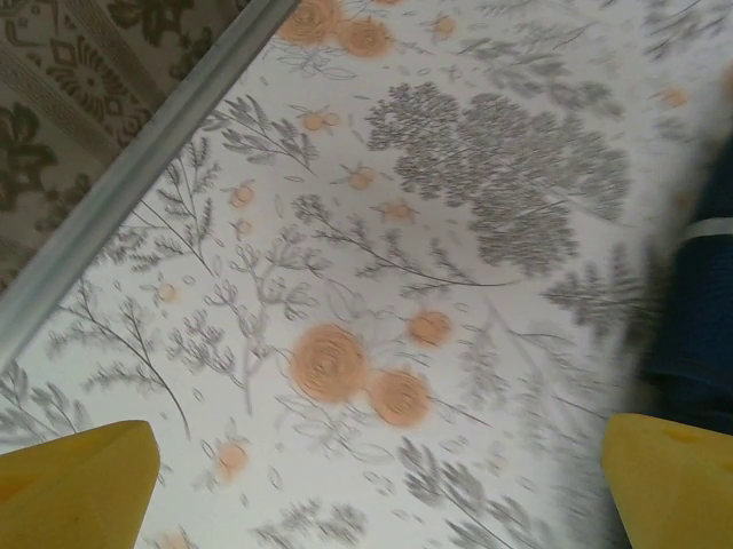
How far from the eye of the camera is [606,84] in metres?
0.271

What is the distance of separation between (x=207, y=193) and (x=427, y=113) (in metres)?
0.139

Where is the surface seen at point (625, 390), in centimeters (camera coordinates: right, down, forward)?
(13.0, 5.9, 22.6)

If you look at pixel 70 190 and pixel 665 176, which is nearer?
pixel 665 176

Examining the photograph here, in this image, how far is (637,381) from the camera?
0.227m

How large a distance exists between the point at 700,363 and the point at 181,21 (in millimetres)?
365

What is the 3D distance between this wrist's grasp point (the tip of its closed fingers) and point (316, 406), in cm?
14.0

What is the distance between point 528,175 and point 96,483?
0.809 feet

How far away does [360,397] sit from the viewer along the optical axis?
228 millimetres

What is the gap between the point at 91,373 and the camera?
23.3cm

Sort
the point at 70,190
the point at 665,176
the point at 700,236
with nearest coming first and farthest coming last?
the point at 700,236, the point at 665,176, the point at 70,190

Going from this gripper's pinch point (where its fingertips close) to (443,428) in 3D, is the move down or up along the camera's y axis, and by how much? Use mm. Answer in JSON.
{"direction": "down", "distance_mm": 42}

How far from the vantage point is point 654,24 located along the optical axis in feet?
0.923

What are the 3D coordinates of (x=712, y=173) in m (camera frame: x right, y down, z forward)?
(0.181, -0.054, 0.234)

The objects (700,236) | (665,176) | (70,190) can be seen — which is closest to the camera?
(700,236)

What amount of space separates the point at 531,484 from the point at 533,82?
0.229 metres

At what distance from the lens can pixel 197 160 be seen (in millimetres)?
264

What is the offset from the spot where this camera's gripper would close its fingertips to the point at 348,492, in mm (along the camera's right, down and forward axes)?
(-12, 72, 123)

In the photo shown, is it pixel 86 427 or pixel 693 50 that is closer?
pixel 86 427

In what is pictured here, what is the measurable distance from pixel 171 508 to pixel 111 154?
0.776 ft

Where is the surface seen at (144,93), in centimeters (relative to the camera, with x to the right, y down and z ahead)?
(-15.8, -12.8, 31.0)

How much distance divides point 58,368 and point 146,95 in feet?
0.635

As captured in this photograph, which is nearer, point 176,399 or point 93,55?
point 176,399

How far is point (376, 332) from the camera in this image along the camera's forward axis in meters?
0.236

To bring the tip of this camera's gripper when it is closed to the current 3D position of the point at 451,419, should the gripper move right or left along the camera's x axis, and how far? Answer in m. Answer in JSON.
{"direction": "right", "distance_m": 0.039}

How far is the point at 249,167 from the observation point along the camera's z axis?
0.859 ft

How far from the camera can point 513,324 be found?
0.236 m
